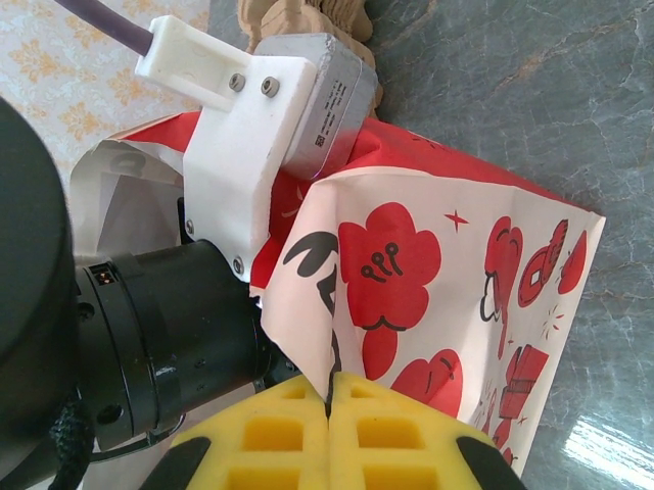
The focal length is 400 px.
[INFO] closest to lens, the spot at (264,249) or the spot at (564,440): spot at (264,249)
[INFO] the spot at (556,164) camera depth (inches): 10.5
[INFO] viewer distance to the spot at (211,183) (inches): 5.3
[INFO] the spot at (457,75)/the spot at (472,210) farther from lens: spot at (457,75)
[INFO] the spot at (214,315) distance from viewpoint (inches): 4.8
